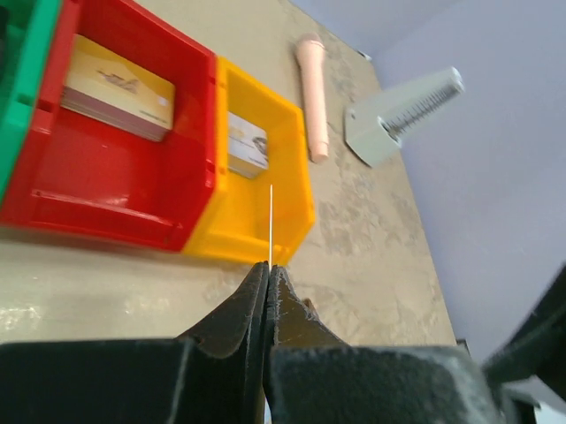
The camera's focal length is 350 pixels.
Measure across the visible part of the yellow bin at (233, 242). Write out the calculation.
Physical size ~ 18.0 cm
Edges: (244, 261), (275, 93)
Apparent size = sqrt((275 - 244)**2 + (261 - 93)**2) = 171 px
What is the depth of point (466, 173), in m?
0.742
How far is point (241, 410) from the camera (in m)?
0.059
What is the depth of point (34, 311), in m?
0.222
